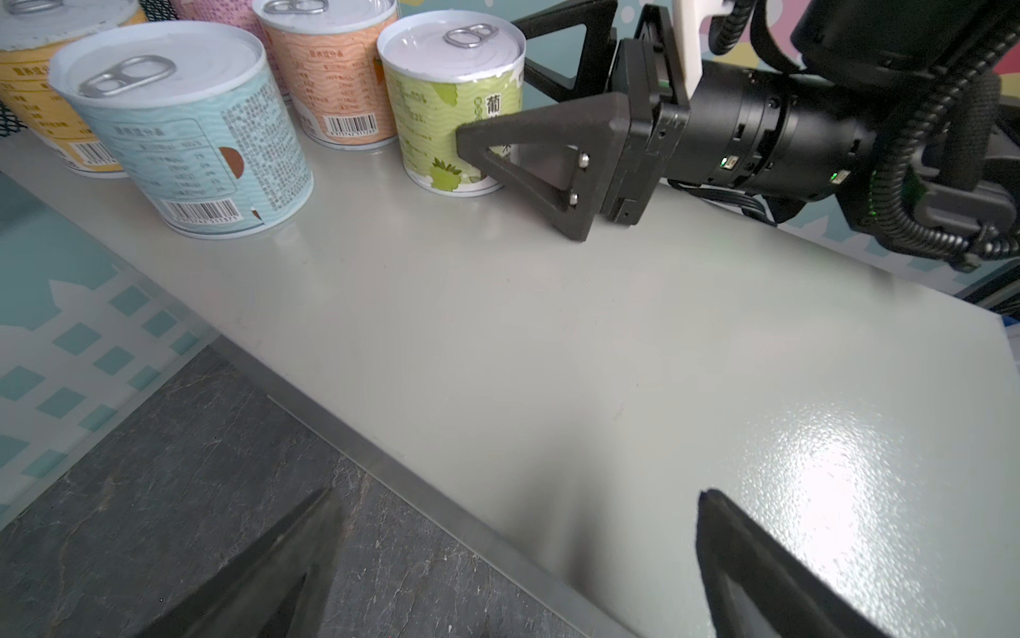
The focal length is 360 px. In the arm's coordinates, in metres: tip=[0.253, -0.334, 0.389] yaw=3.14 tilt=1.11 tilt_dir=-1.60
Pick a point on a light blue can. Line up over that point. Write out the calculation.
Light blue can: at (171, 89)
Spot straight below the gripper: (509, 531)
Offset right in the picture ≈ -0.137 m
Offset up in the picture ≈ 0.135 m
Picture right, in the arm's axes = (cos(yaw), sin(yaw)) = (cos(3.14), sin(3.14)) = (-1.000, 0.002)
Picture up, in the arm's axes = (-sin(yaw), cos(yaw)) = (-0.002, -1.000)
Move = offset right * picture right + offset up * picture up = -0.137 * (-1.000, 0.002) + 0.135 * (-0.002, -1.000) = (0.137, -0.135) m
Target = tip + move = (0.253, -0.334) + (0.137, -0.135) = (0.390, -0.469) m
Length of the move = sqrt(0.137^2 + (-0.135)^2) = 0.192 m
Already lined up (within 0.02 m)? 0.192 >= 0.02, so no
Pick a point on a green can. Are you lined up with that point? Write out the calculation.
Green can: at (451, 56)
Spot straight below the gripper: (509, 531)
Offset right in the picture ≈ -0.031 m
Offset up in the picture ≈ 0.182 m
Picture right, in the arm's axes = (cos(yaw), sin(yaw)) = (cos(3.14), sin(3.14)) = (-1.000, 0.002)
Picture up, in the arm's axes = (-sin(yaw), cos(yaw)) = (-0.002, -1.000)
Move = offset right * picture right + offset up * picture up = -0.031 * (-1.000, 0.002) + 0.182 * (-0.002, -1.000) = (0.031, -0.182) m
Target = tip + move = (0.253, -0.334) + (0.031, -0.182) = (0.284, -0.516) m
Length of the move = sqrt(0.031^2 + (-0.182)^2) = 0.185 m
Lined up (within 0.02 m)? 0.185 >= 0.02, so no
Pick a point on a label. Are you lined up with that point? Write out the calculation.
Label: at (331, 67)
Spot straight below the gripper: (509, 531)
Offset right in the picture ≈ -0.099 m
Offset up in the picture ≈ 0.198 m
Picture right, in the arm's axes = (cos(yaw), sin(yaw)) = (cos(3.14), sin(3.14)) = (-1.000, 0.002)
Picture up, in the arm's axes = (-sin(yaw), cos(yaw)) = (-0.002, -1.000)
Move = offset right * picture right + offset up * picture up = -0.099 * (-1.000, 0.002) + 0.198 * (-0.002, -1.000) = (0.099, -0.198) m
Target = tip + move = (0.253, -0.334) + (0.099, -0.198) = (0.352, -0.532) m
Length of the move = sqrt(0.099^2 + (-0.198)^2) = 0.221 m
Lined up (within 0.02 m)? 0.221 >= 0.02, so no
